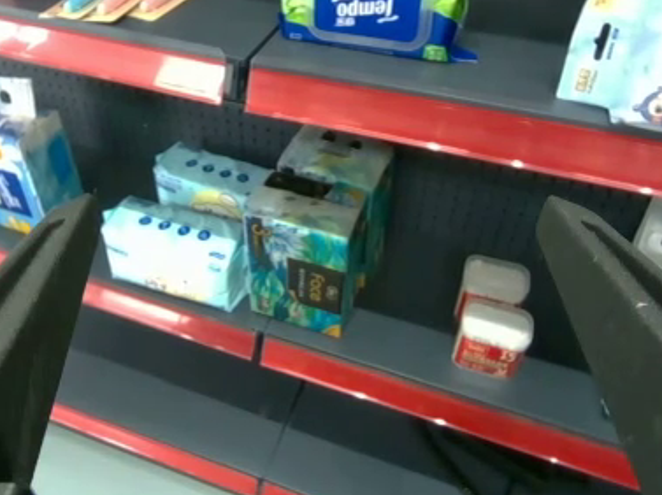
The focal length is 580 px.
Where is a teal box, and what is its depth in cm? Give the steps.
Position in the image: (304, 218)
Edges: (248, 248), (358, 260)
Span in pixels = √((358 - 248)² + (260 - 248)²) = 111 px
Real span ≈ 13.5 cm
Distance = focal length × real span / span in pixels = 580 × 13.5 / 111 = 70.5 cm
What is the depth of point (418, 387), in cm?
72.7
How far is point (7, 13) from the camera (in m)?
0.58
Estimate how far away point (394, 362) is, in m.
0.75
